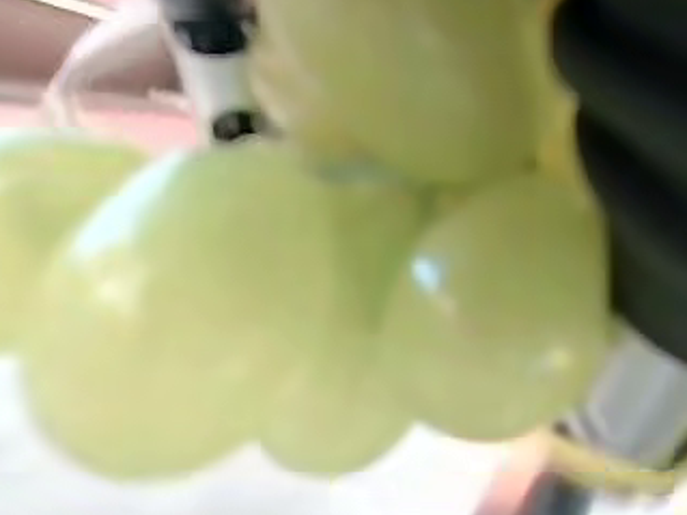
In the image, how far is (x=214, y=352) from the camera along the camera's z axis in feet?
0.26

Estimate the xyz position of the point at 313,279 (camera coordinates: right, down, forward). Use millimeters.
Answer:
(-4, 3, 83)

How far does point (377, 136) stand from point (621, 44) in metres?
0.04

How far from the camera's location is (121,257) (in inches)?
3.13

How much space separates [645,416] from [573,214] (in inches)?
1.05

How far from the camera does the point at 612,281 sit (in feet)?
0.23

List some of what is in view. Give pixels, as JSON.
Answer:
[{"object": "grapes", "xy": [326, 276]}]

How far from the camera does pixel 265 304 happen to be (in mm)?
80

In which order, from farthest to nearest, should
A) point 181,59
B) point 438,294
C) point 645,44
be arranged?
point 181,59 > point 438,294 > point 645,44

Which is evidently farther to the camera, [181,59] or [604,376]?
[181,59]

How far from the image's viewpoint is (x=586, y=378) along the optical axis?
69mm

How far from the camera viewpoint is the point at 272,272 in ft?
0.27

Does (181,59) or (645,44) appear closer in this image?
(645,44)

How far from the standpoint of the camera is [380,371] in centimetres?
8.3

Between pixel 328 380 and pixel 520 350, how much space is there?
0.03 metres

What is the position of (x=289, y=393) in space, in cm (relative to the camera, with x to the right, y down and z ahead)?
(-0.7, 1.7, 8.2)

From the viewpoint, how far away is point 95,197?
9.9 centimetres
